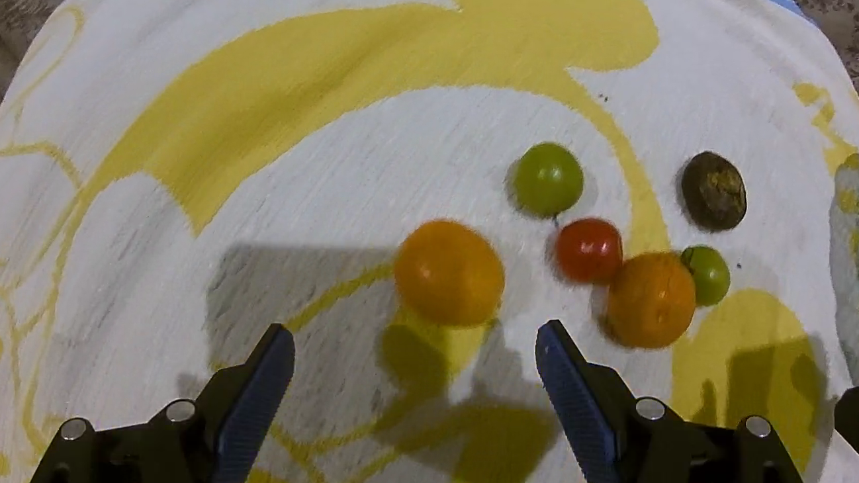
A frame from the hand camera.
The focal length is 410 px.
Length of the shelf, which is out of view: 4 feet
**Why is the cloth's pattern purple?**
It's yellow, not purple.

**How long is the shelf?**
The shelf is 4 feet long.

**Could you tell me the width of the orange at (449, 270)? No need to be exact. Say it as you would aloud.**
four centimetres

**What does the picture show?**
Small round fruits in orange, red, green and dark brown lie on a white and yellow cloth near a gripper's two dark fingers.

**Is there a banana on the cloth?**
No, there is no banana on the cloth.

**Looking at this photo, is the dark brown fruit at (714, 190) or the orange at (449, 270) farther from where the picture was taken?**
the dark brown fruit

